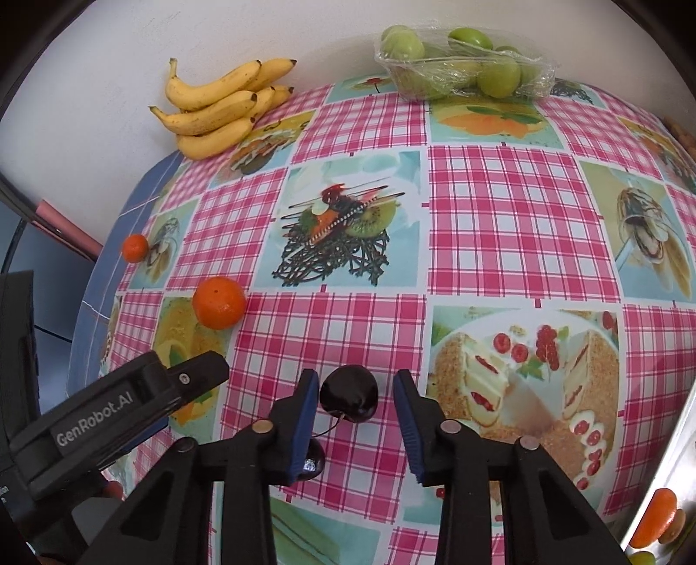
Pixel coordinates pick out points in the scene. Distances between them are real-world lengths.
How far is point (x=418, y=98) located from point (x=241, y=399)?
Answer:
30.1 cm
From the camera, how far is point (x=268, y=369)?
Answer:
15.5 cm
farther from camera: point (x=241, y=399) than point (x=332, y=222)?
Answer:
no
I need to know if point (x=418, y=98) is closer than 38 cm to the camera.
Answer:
yes
